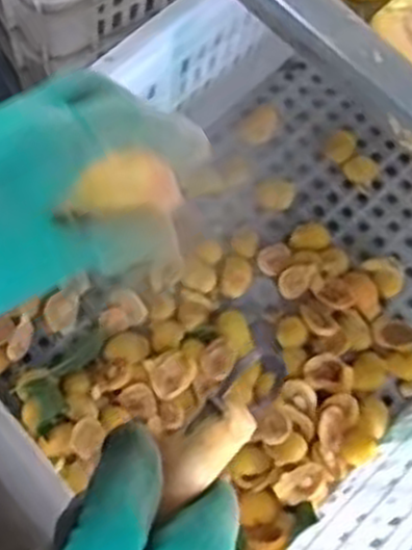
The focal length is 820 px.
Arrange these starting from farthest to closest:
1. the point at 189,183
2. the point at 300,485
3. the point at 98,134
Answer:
1. the point at 189,183
2. the point at 300,485
3. the point at 98,134

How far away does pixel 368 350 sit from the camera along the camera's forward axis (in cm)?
78.2

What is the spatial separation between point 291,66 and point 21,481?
541 mm

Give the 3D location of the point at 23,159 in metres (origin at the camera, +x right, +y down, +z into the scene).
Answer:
(-0.068, -0.043, 0.297)

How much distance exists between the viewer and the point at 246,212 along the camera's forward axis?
80.2 cm

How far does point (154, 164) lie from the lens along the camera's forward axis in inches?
12.77

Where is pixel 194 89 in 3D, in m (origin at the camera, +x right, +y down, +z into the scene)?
(-0.009, -0.154, 0.668)

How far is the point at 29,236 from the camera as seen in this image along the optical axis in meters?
0.302

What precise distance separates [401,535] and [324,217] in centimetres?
35.7

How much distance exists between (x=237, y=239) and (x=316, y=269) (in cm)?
7.8

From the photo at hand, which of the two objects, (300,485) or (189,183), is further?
(189,183)

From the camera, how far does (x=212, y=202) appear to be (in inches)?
31.55

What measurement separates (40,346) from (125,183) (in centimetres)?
45.5

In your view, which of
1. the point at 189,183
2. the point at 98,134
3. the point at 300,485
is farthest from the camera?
the point at 189,183

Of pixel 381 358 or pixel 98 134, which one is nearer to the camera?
pixel 98 134

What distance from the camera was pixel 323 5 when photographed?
1.197 feet

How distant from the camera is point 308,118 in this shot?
2.768 ft

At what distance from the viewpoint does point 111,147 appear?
0.309 m

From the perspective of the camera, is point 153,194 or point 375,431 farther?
point 375,431

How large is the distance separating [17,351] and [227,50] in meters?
0.320

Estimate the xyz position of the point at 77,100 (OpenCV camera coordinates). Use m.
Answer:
(-0.050, -0.067, 0.308)

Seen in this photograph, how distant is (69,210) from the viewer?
1.005 ft

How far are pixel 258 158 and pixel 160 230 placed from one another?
0.504m
